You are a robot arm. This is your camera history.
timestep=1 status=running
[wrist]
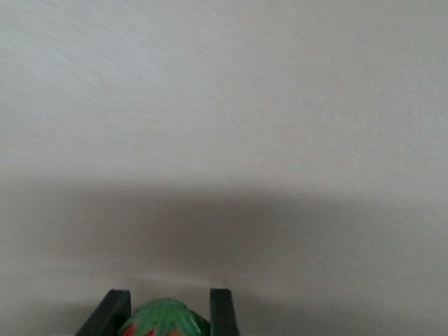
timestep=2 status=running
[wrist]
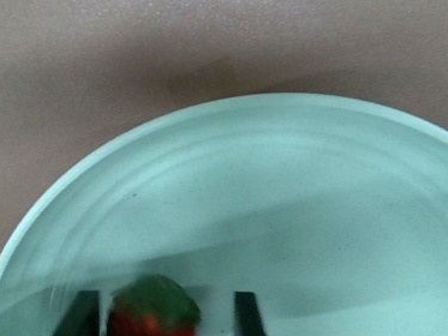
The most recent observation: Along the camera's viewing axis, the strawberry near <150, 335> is 14.0cm out.
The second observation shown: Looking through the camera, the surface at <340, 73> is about 15.3cm away.
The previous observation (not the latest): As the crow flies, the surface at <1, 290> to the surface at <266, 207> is 10.8cm.
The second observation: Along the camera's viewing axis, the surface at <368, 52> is 15.0cm out.
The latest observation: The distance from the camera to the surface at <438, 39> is 15.0cm.
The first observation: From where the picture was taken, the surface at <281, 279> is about 19.1cm away.
